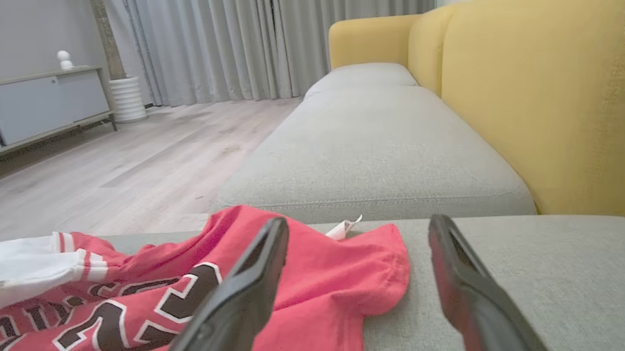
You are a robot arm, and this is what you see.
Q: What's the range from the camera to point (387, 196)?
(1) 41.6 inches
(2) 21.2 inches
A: 2
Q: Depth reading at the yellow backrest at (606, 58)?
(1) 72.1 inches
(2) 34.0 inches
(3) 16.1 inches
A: 3
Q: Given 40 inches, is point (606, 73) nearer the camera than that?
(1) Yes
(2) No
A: 1
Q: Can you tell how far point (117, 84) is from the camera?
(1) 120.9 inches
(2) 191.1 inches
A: 1
